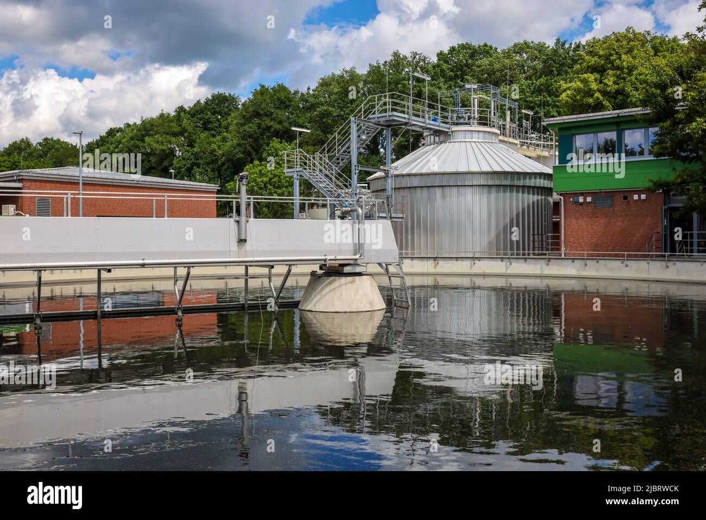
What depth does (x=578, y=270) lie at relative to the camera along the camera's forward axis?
39344mm

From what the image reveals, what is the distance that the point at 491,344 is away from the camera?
16719mm

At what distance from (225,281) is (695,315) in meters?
24.3

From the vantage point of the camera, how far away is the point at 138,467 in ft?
26.0

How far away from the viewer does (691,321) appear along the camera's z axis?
20656mm

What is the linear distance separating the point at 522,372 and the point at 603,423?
3.65 m

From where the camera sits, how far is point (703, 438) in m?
8.91

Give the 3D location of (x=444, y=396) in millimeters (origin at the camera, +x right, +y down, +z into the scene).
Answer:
(1495, 2228, 11359)

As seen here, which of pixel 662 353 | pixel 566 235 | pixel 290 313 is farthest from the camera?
pixel 566 235

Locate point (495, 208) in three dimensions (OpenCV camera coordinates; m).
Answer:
(9.38, -3.39, 45.72)

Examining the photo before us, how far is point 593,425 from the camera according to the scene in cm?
958

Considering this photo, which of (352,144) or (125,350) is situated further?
(352,144)

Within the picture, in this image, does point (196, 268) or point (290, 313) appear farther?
point (196, 268)

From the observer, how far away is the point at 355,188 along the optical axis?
41.8m

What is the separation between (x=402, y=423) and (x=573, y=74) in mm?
65403

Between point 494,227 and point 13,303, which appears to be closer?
point 13,303

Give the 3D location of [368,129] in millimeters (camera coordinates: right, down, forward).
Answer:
(1017, -8561, 45656)

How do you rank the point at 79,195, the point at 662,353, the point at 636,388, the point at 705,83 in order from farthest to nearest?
1. the point at 705,83
2. the point at 79,195
3. the point at 662,353
4. the point at 636,388

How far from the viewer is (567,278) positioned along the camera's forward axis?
38.4 meters

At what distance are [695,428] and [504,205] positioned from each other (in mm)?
37342

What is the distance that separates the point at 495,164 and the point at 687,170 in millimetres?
13322

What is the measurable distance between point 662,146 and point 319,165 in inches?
785

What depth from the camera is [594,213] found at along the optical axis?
41500 mm
